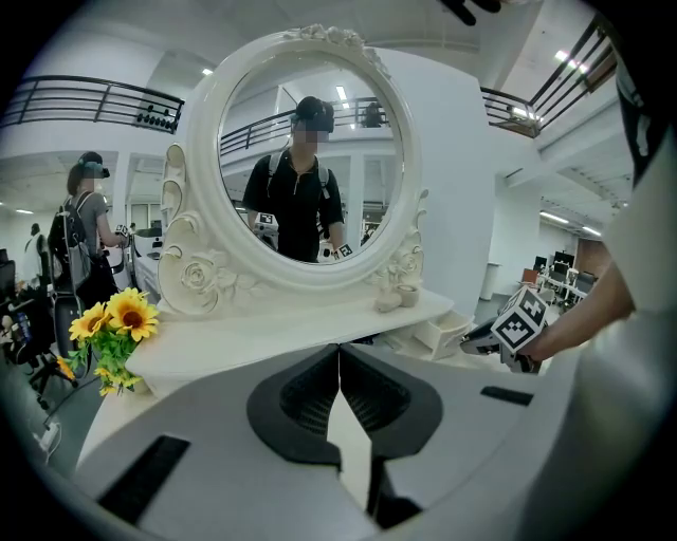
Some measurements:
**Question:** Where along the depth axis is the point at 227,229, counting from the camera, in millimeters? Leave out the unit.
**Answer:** 230

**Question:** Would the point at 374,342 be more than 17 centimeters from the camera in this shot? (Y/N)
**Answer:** Y

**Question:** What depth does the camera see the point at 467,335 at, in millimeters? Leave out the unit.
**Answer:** 307

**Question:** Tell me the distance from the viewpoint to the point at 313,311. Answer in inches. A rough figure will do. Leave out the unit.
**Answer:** 13

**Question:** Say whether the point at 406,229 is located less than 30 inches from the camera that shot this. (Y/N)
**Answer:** Y

